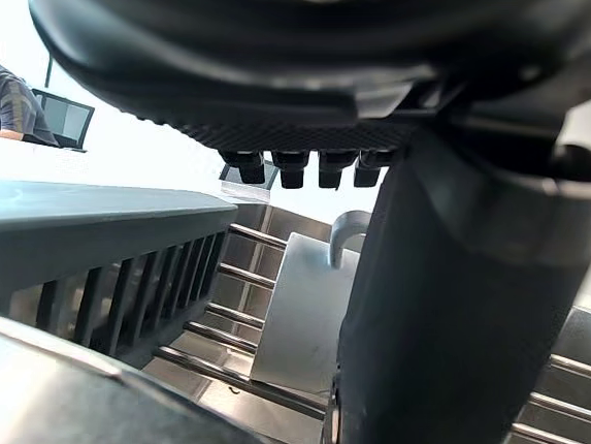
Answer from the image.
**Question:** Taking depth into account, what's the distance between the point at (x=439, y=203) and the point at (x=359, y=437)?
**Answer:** 59 millimeters

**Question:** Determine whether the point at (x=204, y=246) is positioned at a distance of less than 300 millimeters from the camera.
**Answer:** yes

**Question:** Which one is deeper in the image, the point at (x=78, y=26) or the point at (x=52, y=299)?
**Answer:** the point at (x=52, y=299)

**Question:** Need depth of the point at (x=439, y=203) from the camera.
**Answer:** 51 millimeters

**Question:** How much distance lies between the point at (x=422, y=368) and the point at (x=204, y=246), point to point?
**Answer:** 152 millimeters

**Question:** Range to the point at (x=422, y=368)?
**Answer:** 58 millimeters

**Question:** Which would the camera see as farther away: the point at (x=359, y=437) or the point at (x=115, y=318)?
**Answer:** the point at (x=115, y=318)

